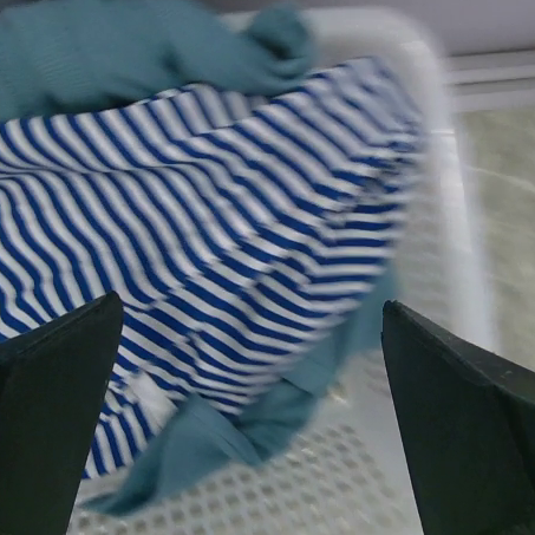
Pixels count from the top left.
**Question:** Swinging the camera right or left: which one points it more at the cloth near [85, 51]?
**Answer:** left

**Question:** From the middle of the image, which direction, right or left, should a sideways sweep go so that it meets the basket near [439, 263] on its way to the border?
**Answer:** right

